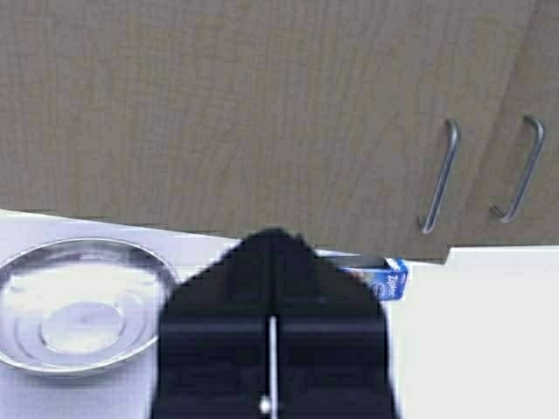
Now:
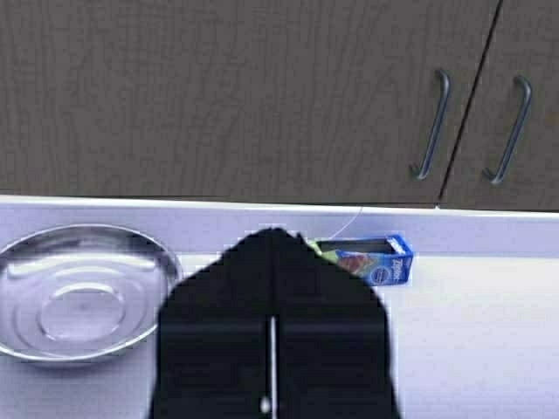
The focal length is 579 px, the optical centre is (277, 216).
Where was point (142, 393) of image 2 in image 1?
[141, 404]
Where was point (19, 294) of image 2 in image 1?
[21, 307]
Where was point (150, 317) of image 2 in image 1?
[150, 331]
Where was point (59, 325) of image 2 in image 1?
[60, 338]
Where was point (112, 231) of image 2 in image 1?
[112, 245]
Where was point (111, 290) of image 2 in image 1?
[111, 303]
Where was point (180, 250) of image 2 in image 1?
[180, 264]
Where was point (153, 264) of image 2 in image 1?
[153, 277]
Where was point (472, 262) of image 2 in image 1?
[466, 277]
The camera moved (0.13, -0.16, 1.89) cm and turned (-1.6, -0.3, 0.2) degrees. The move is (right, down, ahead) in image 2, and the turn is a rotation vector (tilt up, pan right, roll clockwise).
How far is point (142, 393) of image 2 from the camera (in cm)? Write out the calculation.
In image 1: (141, 404)
Lens distortion: small
Without the rotation = (141, 404) rotated by (1.6, 0.3, -0.2) degrees = (146, 387)
Parallax in y = 387 - 393 = -6 px, too small to triangulate
Depth by eye ~ 72.3 cm
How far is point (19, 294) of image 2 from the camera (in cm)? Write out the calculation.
In image 1: (21, 307)
Lens distortion: small
Without the rotation = (21, 307) rotated by (1.6, 0.3, -0.2) degrees = (26, 291)
Parallax in x = 26 - 19 = 7 px, too small to triangulate
Depth by eye ~ 80.6 cm
